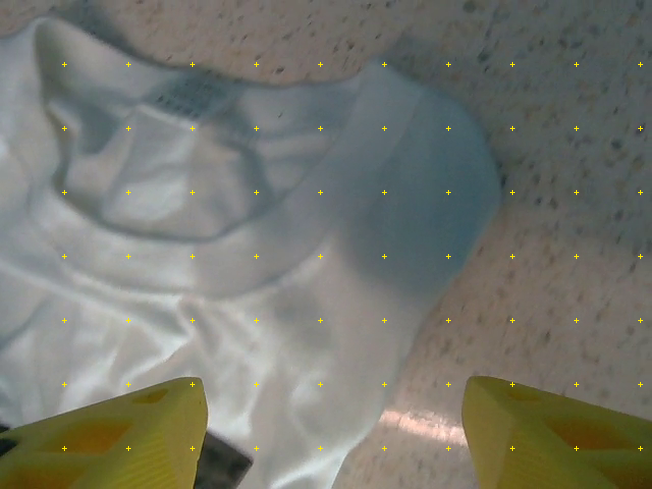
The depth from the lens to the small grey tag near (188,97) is 17 cm.
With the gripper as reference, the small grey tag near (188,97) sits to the left.
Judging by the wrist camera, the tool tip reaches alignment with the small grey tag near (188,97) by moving up.
